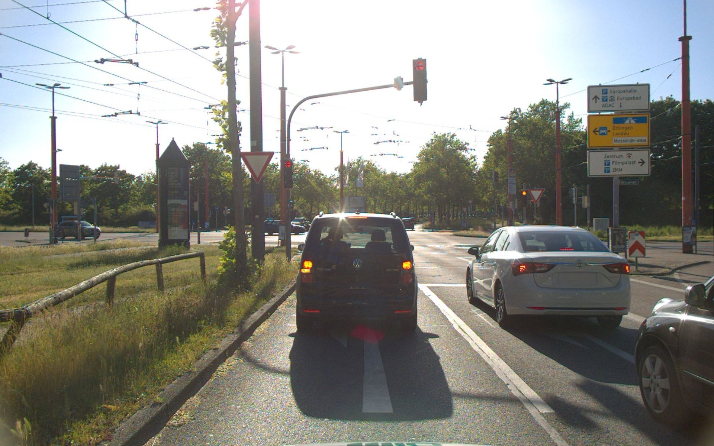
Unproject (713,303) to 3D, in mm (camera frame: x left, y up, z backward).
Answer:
(-2469, -567, -4229)

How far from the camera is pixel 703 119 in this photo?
62593mm

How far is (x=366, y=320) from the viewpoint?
8858mm

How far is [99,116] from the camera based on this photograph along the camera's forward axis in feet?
73.0

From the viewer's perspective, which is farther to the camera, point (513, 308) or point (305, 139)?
point (305, 139)

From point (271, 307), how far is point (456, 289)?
5.45 metres

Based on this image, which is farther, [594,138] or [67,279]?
[594,138]

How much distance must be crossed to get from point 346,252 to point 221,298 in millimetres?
2107

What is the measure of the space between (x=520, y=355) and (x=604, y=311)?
1.82 meters

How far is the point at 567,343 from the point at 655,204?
66723 mm

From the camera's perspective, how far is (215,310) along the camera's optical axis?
8.71 metres

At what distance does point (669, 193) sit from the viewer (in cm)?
6538

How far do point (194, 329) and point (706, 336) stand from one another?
551 centimetres

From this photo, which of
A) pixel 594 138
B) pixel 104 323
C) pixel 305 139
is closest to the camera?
pixel 104 323

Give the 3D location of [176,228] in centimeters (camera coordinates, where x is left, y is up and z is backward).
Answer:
(924, -40, -2980)

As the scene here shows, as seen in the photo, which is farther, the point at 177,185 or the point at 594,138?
the point at 177,185

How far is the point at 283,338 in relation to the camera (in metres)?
7.94

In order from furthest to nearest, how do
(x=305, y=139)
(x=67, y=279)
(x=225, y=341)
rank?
(x=305, y=139)
(x=67, y=279)
(x=225, y=341)

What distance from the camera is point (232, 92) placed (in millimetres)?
12231

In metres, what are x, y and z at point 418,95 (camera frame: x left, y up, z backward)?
(-1.57, 3.32, -16.88)

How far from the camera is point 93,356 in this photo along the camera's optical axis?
5.44 m

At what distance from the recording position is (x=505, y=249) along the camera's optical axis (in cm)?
946

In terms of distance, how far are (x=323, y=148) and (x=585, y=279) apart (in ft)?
83.6
